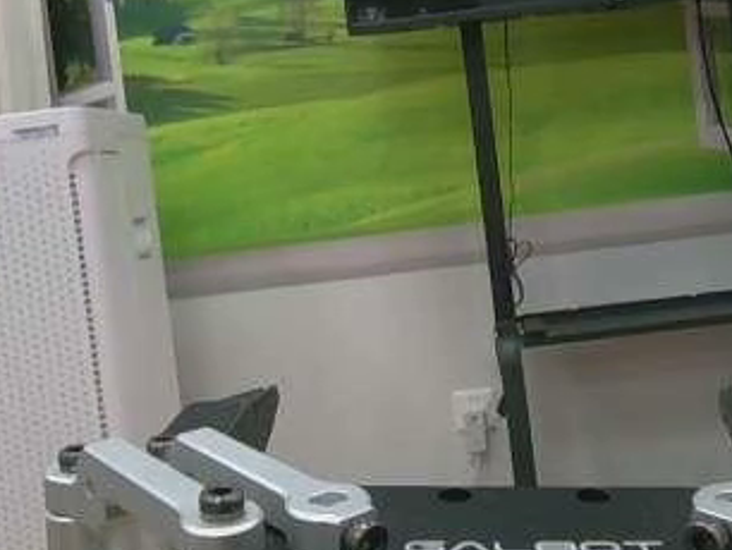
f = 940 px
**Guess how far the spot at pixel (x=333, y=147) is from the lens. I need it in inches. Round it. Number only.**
77

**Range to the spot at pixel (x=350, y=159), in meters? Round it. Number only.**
1.94

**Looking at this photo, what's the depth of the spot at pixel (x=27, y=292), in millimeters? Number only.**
1515

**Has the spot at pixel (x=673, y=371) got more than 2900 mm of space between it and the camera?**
no

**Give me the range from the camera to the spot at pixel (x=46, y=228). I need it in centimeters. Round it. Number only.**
150

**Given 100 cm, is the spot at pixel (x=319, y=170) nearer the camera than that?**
no

